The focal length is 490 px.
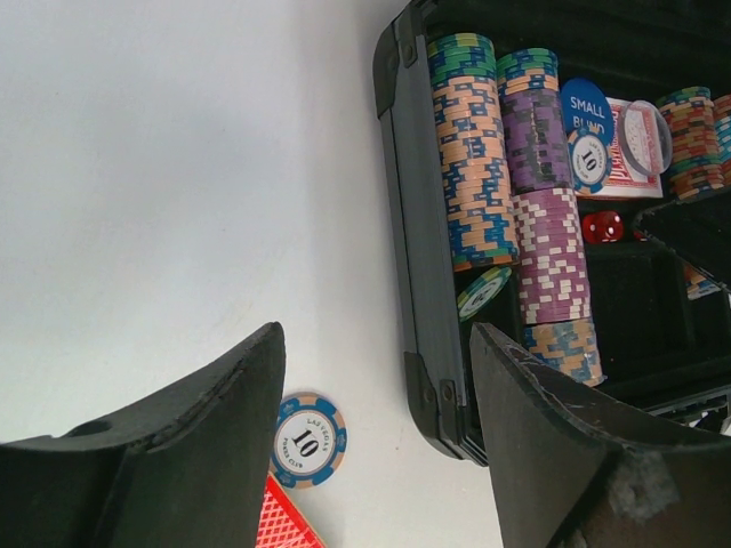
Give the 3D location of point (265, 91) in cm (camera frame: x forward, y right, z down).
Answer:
(23.5, -4.7, -8.7)

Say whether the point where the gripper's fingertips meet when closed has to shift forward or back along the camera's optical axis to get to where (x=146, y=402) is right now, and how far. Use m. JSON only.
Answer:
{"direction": "back", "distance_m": 0.058}

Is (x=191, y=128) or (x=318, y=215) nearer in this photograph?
(x=191, y=128)

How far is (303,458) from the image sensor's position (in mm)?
218

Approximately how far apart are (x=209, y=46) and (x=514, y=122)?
153mm

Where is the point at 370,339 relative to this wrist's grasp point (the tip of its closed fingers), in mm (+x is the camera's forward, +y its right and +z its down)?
(93, -1, 14)

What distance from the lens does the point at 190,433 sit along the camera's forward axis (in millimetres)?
76

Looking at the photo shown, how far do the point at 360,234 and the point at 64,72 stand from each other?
141mm

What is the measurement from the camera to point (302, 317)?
8.97 inches

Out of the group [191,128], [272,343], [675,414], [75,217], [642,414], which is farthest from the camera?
[675,414]

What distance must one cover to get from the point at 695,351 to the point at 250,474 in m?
0.31

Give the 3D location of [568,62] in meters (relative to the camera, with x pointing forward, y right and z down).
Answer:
(0.275, 0.116, -0.121)

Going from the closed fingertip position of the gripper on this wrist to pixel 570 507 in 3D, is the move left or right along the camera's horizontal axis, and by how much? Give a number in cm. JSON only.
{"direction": "right", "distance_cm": 2.6}

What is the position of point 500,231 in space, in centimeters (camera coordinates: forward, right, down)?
(22.5, 6.3, -2.0)

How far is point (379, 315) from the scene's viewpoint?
0.25m

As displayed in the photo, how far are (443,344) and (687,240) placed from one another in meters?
0.17

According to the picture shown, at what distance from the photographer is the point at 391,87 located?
23.5 cm

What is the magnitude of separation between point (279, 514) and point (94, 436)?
0.14 metres

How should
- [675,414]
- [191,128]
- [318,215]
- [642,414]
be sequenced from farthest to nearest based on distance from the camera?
[675,414]
[318,215]
[191,128]
[642,414]

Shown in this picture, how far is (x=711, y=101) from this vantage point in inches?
12.69

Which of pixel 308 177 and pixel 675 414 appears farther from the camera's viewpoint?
pixel 675 414

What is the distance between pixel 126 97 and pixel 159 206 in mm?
48

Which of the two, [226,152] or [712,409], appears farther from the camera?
[712,409]

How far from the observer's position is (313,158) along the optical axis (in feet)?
0.79

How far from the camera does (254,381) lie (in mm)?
112

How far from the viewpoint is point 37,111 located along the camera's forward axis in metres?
0.19

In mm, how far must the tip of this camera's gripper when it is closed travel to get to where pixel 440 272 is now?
69
